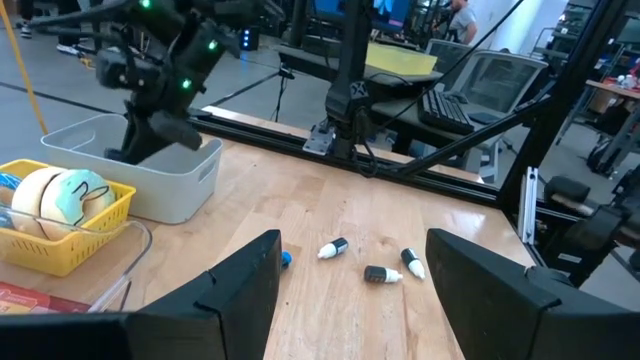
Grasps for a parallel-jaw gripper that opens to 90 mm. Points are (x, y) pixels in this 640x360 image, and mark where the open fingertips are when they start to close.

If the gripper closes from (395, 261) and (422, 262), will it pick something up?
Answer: Yes

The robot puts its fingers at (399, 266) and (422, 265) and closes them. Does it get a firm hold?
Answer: Yes

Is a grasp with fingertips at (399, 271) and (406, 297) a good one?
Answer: No

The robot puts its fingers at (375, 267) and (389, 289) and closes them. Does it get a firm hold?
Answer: Yes

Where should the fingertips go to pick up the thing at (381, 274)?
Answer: [[383, 262], [395, 298]]

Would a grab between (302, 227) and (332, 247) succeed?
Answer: No

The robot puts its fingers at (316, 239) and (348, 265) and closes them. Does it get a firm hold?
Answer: Yes

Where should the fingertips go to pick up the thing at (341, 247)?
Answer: [[323, 243], [342, 259]]

